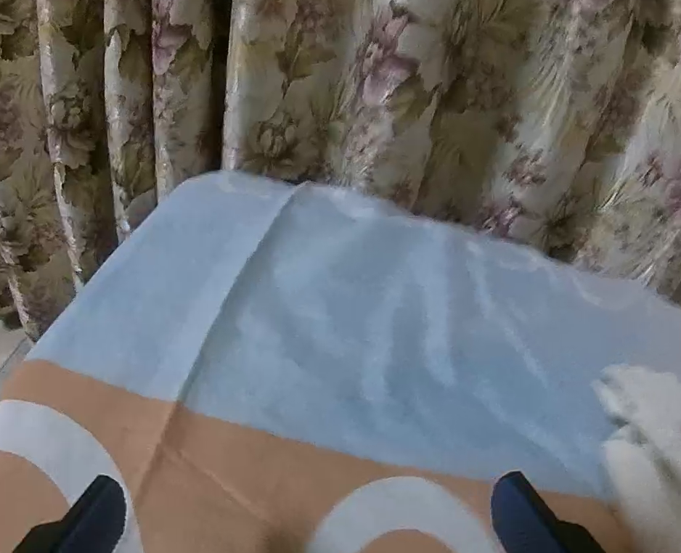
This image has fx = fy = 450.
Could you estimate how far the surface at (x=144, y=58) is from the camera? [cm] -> 47.0 cm
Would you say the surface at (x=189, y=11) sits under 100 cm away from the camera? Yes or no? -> Yes
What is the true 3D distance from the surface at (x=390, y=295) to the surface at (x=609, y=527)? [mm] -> 188 mm
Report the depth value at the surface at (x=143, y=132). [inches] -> 20.6 in
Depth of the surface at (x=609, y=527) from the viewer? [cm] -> 17.2 cm
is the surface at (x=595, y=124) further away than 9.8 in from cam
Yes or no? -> Yes
